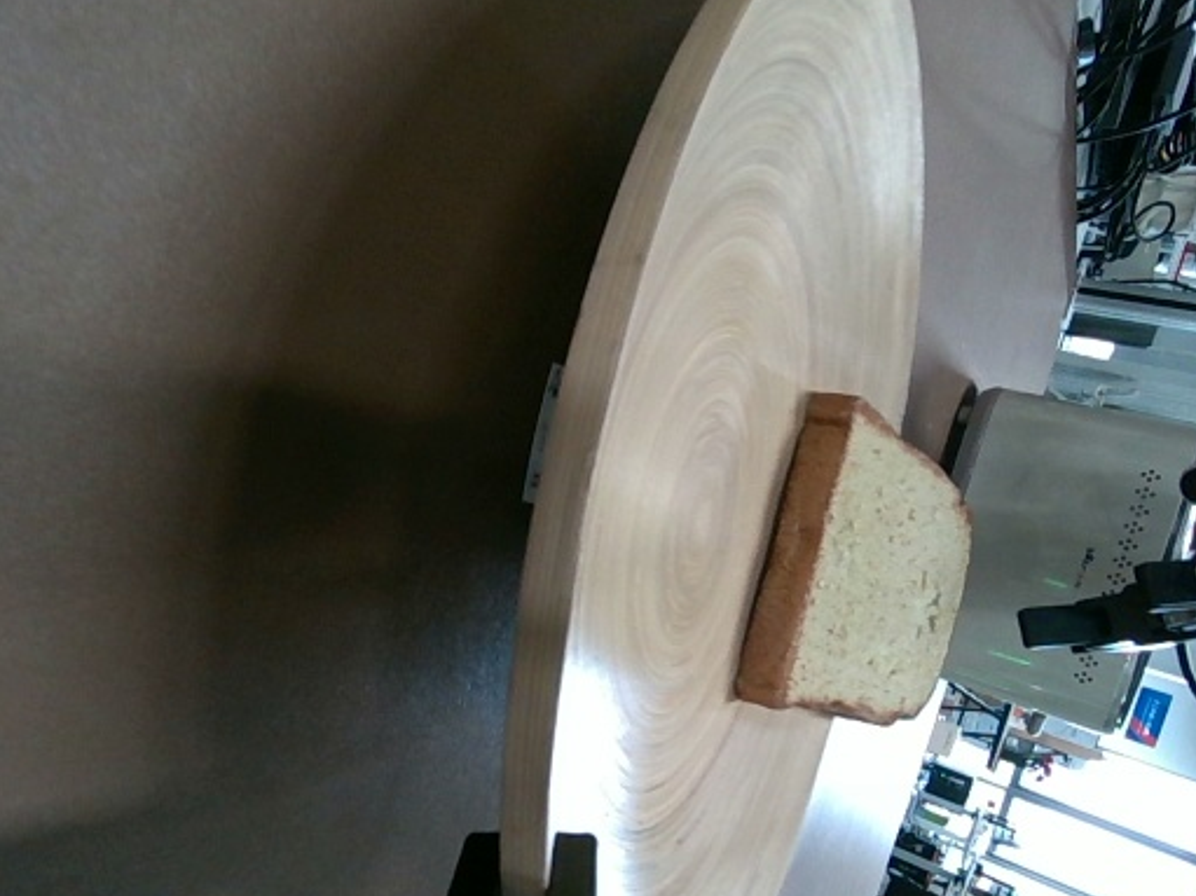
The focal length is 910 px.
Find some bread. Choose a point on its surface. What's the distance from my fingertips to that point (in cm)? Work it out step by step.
Where the fingertips would meet: pixel (530, 886), depth ~ 16.4 cm
Bread: pixel (869, 555), depth ~ 31.2 cm
Forward = object depth - fingertip depth = 31.2 - 16.4 = 14.8 cm
Right of the fingertips ~ 10.7 cm
Down from the fingertips ~ -5.8 cm
Distance = sqrt(forward**2 + right**2 + down**2) = sqrt(14.8**2 + 10.7**2 + (-5.8)**2) = 19.2 cm
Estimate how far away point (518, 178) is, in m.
0.186
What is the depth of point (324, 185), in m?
0.146
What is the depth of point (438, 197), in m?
0.168
